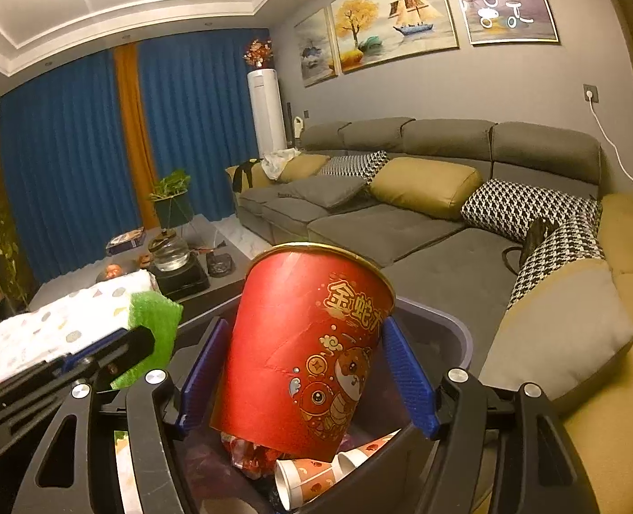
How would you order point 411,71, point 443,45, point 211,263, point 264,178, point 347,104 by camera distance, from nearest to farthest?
point 211,263, point 443,45, point 411,71, point 347,104, point 264,178

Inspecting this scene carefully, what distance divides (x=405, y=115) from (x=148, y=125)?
2.625 metres

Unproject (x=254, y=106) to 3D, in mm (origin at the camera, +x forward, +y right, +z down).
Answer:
(2863, -711, -1765)

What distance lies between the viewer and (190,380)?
0.073 meters

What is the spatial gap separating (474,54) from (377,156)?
0.982 meters

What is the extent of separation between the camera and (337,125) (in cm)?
228.0

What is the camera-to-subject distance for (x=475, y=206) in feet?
3.609

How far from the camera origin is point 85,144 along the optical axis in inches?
80.92

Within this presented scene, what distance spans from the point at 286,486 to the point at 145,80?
3.513m

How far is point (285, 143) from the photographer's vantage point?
3076 millimetres

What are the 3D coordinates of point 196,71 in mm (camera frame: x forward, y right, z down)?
(2493, -1376, -2163)

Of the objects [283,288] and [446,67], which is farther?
[446,67]

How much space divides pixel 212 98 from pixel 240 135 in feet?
1.958

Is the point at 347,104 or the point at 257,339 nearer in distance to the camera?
the point at 257,339

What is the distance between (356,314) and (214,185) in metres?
3.335

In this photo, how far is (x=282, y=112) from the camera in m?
2.931

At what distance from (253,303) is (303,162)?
7.748ft

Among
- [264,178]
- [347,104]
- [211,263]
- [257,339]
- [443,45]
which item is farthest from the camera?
[264,178]

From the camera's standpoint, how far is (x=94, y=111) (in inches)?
78.28

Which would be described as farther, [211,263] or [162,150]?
[162,150]

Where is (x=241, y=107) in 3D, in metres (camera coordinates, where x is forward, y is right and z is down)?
(2.951, -0.897, -1.817)

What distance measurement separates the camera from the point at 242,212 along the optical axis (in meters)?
2.558

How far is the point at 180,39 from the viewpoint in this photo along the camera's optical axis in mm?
2223
